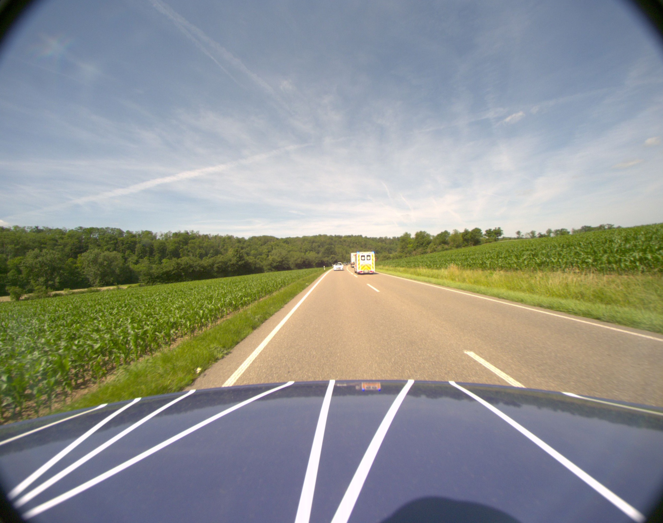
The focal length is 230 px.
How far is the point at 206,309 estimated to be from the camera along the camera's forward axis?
1042 centimetres

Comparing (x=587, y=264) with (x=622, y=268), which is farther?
(x=587, y=264)

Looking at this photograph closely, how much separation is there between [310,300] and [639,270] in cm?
1236

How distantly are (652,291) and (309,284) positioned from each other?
15043 mm

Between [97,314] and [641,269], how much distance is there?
1033 inches

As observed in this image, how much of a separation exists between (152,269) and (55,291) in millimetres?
20848

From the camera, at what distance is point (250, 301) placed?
12.9 meters

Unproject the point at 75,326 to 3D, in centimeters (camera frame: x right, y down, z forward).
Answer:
(-1197, 292, 1083)

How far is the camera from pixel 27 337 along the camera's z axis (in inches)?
357

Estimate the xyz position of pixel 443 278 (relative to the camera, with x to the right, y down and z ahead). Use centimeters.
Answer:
(846, 107, 1785)

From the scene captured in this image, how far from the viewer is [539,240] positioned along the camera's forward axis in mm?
40054

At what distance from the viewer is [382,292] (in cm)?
1221

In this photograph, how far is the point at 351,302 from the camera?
367 inches

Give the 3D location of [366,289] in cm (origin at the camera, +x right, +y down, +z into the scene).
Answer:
(200, 148, 1376)

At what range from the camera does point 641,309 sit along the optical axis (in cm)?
617

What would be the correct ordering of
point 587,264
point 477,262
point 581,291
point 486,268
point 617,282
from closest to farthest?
point 581,291 < point 617,282 < point 587,264 < point 486,268 < point 477,262

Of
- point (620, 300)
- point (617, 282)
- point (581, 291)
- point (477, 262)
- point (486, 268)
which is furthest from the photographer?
point (477, 262)

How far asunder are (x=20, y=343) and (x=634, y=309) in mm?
19051

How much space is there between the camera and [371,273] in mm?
30390

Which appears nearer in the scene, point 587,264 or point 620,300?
point 620,300

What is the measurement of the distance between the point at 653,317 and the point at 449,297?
5.14m

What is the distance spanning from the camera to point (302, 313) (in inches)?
302

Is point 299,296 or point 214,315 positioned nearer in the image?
point 214,315
